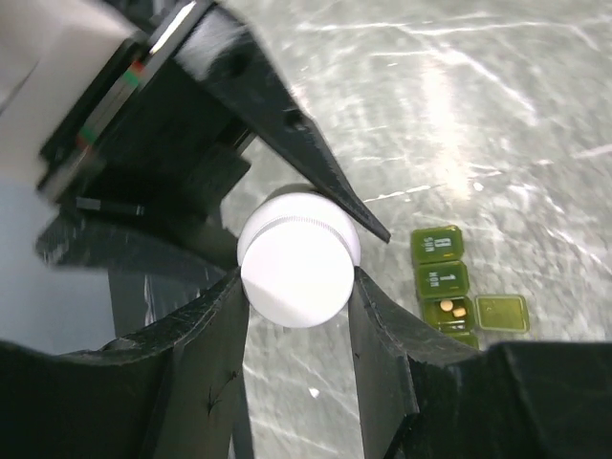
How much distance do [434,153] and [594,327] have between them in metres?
0.19

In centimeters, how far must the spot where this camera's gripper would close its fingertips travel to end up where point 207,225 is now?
6.5

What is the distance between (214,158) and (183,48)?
0.209 feet

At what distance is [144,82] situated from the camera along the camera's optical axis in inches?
4.34

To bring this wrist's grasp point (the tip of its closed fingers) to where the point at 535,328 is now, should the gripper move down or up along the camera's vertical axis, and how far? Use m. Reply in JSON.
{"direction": "down", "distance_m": 0.065}

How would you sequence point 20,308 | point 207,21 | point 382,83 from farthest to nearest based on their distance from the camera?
point 20,308 → point 382,83 → point 207,21

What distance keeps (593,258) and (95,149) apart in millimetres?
351

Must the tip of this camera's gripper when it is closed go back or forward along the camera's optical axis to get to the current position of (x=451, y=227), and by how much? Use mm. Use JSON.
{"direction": "forward", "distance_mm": 163}

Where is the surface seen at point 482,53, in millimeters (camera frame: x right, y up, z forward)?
(153, 158, 337)

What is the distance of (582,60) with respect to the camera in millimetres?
313

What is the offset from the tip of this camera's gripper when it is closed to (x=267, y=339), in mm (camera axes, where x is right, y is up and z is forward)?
(-41, -94, 228)

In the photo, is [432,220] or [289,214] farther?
[432,220]

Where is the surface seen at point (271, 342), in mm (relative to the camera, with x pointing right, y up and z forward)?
(-42, -115, 376)

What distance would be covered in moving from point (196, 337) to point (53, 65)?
0.08m

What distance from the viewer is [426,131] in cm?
34.7

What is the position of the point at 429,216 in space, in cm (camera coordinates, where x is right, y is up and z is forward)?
(10.6, 1.0, 34.0)

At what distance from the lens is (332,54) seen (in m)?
0.38

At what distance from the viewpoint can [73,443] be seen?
44 millimetres

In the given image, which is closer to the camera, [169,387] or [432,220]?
[169,387]

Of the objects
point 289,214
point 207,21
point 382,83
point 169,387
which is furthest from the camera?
point 382,83

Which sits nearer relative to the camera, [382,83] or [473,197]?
[473,197]

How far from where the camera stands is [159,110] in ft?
0.40

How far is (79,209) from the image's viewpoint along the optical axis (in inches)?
4.68

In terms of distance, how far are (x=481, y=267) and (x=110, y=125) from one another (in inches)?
11.94

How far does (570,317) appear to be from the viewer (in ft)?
0.99

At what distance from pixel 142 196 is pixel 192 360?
0.306 ft

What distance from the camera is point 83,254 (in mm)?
121
